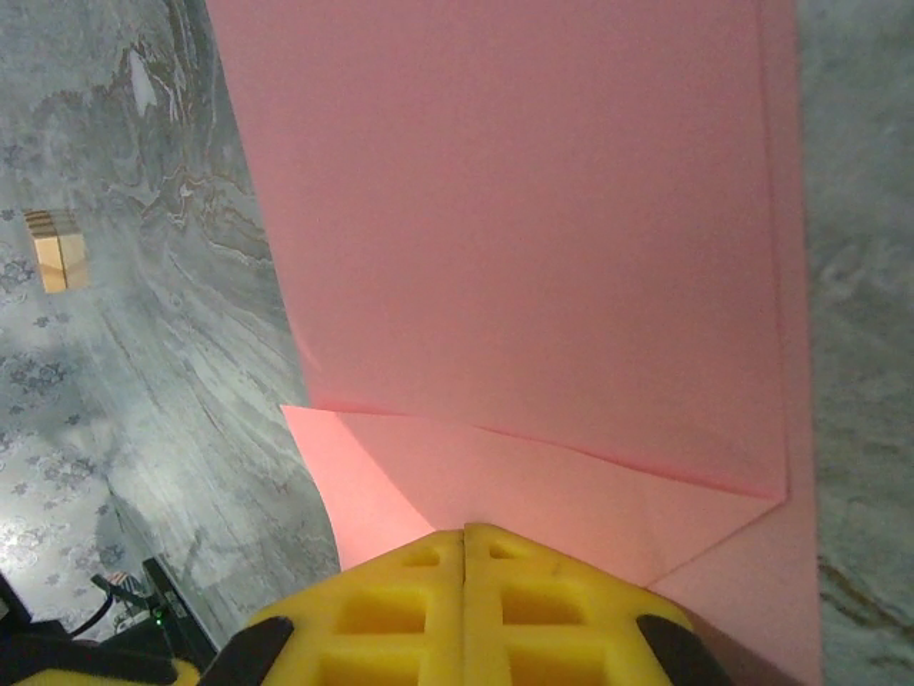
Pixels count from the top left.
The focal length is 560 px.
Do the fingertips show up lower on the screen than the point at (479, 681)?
No
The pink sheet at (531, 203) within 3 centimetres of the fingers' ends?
No
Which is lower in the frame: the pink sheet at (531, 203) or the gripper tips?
The gripper tips
